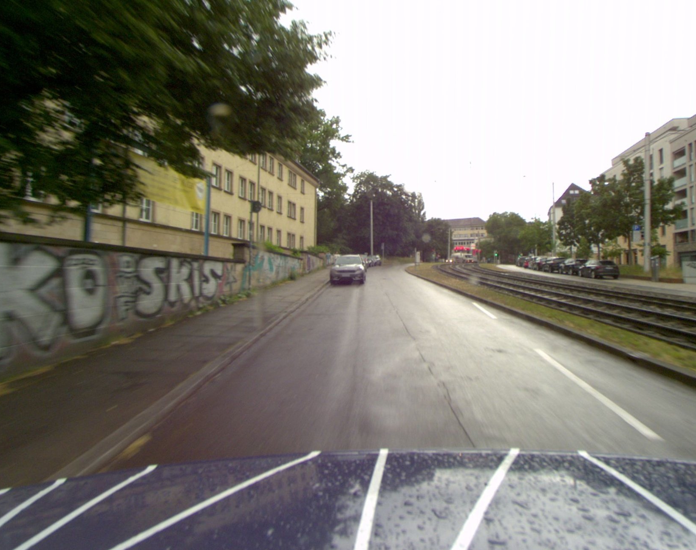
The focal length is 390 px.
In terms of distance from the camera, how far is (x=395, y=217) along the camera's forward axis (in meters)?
72.7

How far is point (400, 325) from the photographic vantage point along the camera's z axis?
9081 millimetres

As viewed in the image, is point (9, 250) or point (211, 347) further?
point (211, 347)

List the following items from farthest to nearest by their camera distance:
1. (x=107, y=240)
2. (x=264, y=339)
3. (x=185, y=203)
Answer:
(x=107, y=240), (x=185, y=203), (x=264, y=339)

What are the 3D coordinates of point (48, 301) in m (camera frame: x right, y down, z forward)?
(-3.69, 0.31, 5.24)

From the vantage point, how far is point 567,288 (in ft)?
54.2

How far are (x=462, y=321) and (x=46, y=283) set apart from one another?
775 centimetres

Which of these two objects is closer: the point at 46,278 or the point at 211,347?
the point at 46,278

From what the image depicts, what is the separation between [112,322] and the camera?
21.3ft

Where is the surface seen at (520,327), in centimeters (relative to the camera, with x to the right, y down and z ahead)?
(393, 118, 845)

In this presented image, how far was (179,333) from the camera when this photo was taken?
7.90m

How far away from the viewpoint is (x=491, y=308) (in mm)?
11272

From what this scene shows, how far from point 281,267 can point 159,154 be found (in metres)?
12.1

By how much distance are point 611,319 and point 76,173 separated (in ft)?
35.9

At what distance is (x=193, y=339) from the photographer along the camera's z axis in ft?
24.9

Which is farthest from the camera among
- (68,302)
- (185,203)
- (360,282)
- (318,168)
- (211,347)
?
(318,168)

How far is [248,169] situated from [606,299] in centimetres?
3170

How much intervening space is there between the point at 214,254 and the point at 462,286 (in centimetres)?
2150

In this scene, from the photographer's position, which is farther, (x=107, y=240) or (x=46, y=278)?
(x=107, y=240)

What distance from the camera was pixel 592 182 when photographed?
35.4 meters

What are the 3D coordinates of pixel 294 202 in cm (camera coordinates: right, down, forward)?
(-636, -900, 4847)

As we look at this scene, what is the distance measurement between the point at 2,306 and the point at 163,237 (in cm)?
2293

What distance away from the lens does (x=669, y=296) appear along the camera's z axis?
13.9m
